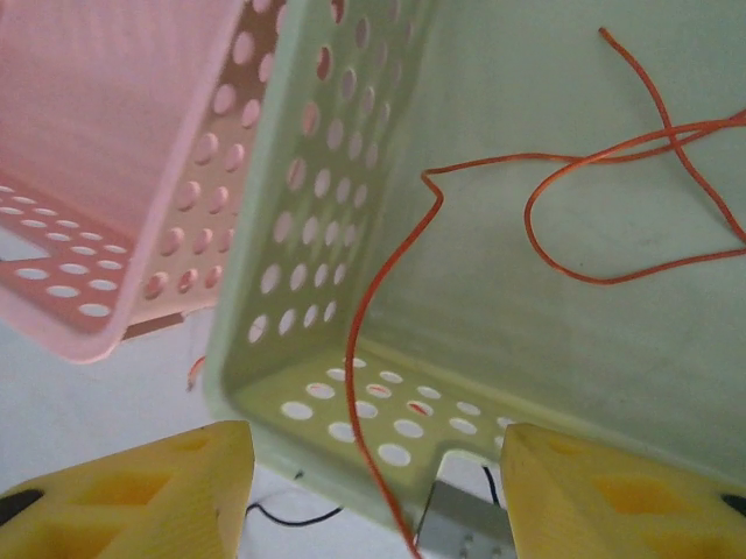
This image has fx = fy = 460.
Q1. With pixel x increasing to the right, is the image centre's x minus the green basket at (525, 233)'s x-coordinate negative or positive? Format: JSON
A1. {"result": "negative"}

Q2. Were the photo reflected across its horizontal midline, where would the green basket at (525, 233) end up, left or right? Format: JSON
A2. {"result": "right"}

